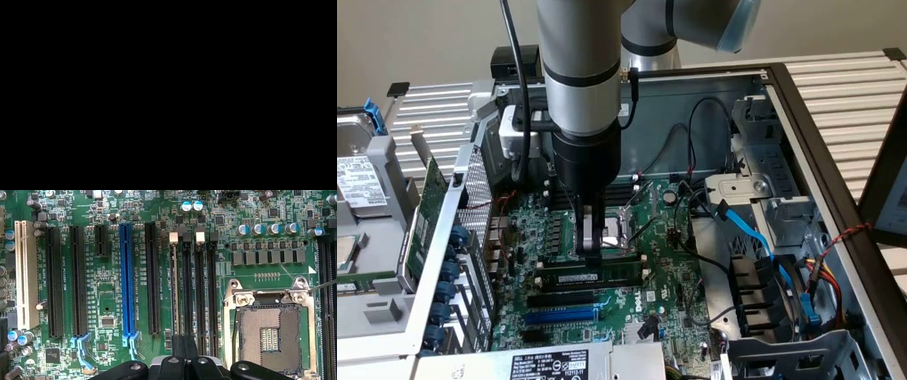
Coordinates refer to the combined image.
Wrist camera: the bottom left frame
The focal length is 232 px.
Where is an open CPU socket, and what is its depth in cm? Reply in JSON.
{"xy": [270, 336], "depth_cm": 19.1}
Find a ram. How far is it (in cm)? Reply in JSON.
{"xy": [174, 288], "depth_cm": 19.2}
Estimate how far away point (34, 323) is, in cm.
18.5
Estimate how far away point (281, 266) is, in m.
0.193
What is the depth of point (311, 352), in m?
0.191
